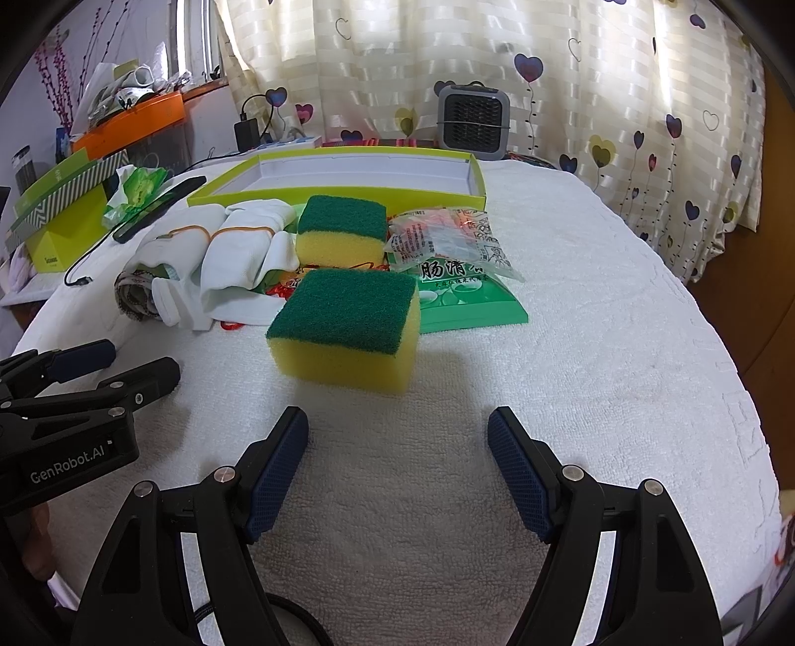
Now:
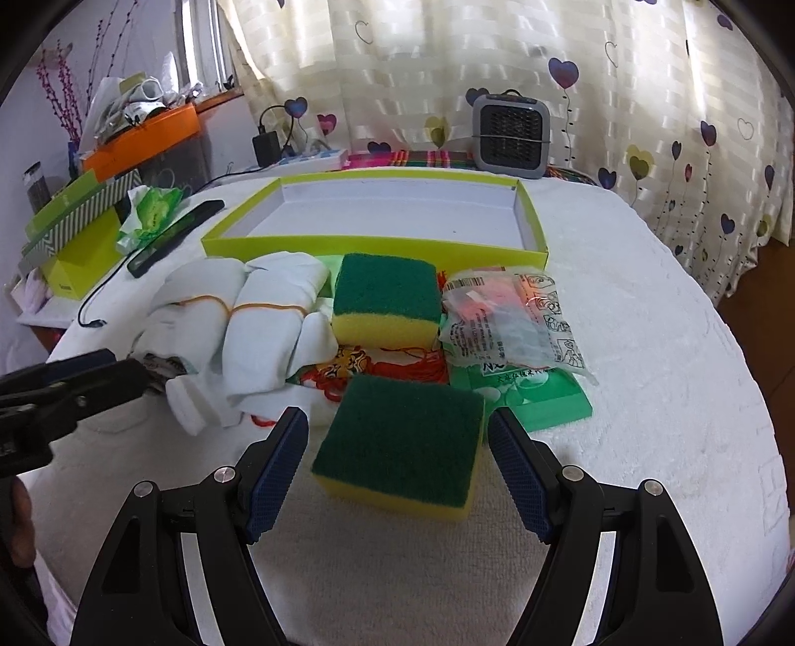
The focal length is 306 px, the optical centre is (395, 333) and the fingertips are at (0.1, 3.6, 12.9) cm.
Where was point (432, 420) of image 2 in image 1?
[371, 292]
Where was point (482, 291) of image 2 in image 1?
[422, 216]
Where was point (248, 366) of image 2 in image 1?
[222, 267]
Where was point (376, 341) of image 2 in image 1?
[332, 260]
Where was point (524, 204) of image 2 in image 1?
[474, 170]
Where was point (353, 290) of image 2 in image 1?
[313, 217]
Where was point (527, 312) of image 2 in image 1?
[459, 229]
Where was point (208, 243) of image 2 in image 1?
[193, 201]
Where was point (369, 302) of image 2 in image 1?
[326, 223]
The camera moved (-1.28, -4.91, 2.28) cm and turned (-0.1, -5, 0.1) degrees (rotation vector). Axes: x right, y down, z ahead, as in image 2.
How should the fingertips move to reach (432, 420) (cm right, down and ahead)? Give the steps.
Same point in image 1: (371, 292)
Lens distortion: small
Corrected for the turn = (371, 292) rotated by (0.1, 5, -0.1) degrees = (398, 292)
Disparity in y = 292 - 420 = -128 px
Pixels from centre = 292 - 333 = -41 px
Depth = (focal length * move down - pixels from centre * move ahead) / disparity = (306 * (-4.91) - (-41) * 2.28) / (-128) = (-1502.46 - (-93.48)) / (-128) = -1408.98 / (-128) = 11.0 cm
Right of the camera = (x - centre x) * depth / focal length = (432 - 395) * 11.0 / 306 = 1.3 cm
Down from the camera = (y - centre y) * depth / focal length = (420 - 333) * 11.0 / 306 = 3.1 cm
From the fingertips = (right, down, depth) - fingertips = (1.3, 3.1, 11.0) - (0.1, 3.6, 12.9) = (1.2, -0.5, -1.9) cm
Between the fingers? yes
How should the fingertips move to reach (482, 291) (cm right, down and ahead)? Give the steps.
Same point in image 1: (422, 216)
Lens distortion: too large to triangulate
Estimated depth: about 14.9 cm
Right of the camera: about 4.4 cm
Down from the camera: about -2.1 cm
From the fingertips = (right, down, depth) - fingertips = (4.4, -2.1, 14.9) - (0.1, 3.6, 12.9) = (4.3, -5.7, 2.0) cm
Between the fingers? no
